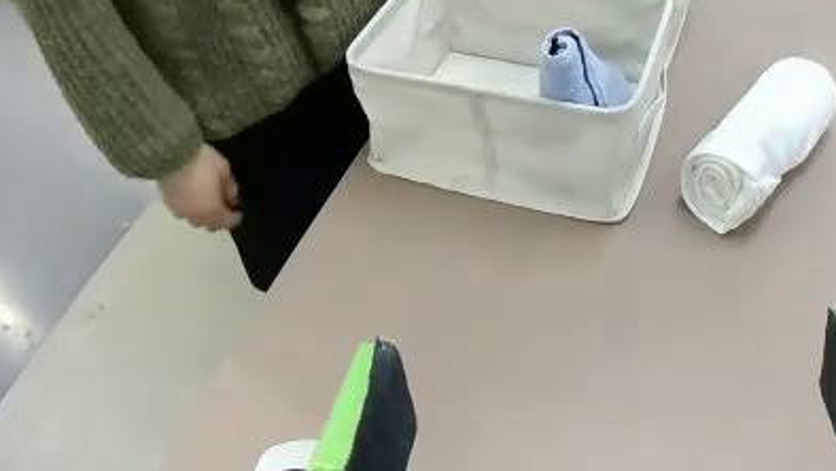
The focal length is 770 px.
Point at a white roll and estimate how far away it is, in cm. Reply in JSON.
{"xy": [775, 126], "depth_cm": 71.0}
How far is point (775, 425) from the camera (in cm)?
56.2
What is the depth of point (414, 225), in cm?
72.7
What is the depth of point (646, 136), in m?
0.733
